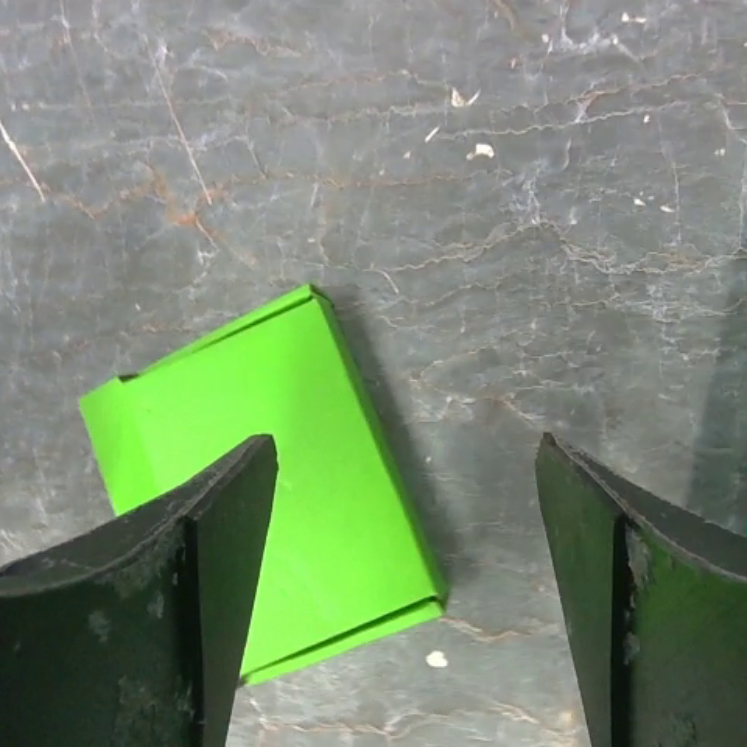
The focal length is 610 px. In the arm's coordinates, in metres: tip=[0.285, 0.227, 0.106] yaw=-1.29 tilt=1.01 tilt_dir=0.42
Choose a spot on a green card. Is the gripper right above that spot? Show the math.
Green card: pixel (350, 576)
Where the gripper would land: (456, 447)
Offset right in the image ~ -0.034 m
Offset up in the image ~ -0.045 m
Image right, in the arm's axes = (cos(yaw), sin(yaw)) = (cos(-1.29), sin(-1.29)) = (0.277, -0.961)
Image up, in the arm's axes = (-sin(yaw), cos(yaw)) = (0.961, 0.277)
Move = offset right * image right + offset up * image up = -0.034 * (0.277, -0.961) + (-0.045) * (0.961, 0.277) = (-0.053, 0.020) m
New position = tip + move = (0.285, 0.227) + (-0.053, 0.020) = (0.232, 0.247) m
Distance to move = sqrt((-0.053)**2 + 0.020**2) = 0.057 m
Lined up (within 0.02 m)? 0.057 >= 0.02, so no
